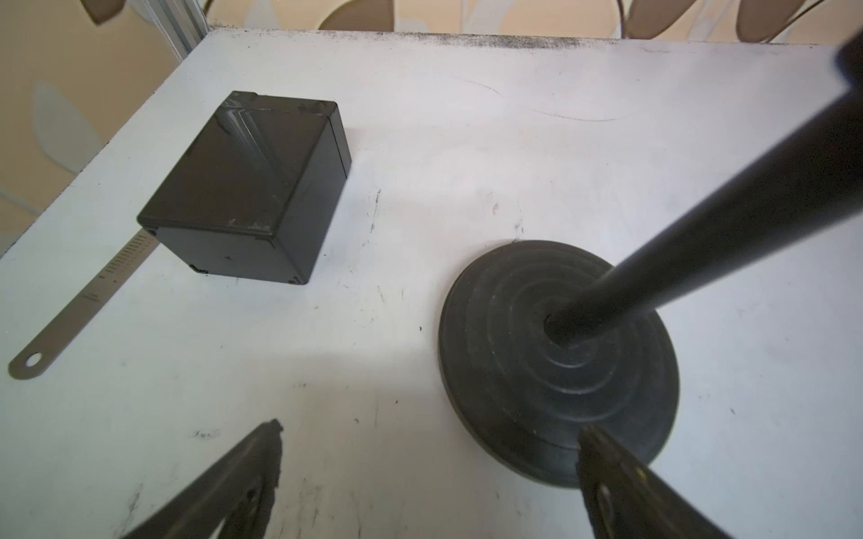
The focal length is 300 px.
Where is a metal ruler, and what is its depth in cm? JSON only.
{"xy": [80, 311], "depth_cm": 16.6}
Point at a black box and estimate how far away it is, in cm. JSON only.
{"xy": [246, 187], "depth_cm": 15.4}
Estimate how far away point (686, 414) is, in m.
0.139
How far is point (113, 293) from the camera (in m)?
0.172
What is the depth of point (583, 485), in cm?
8.9
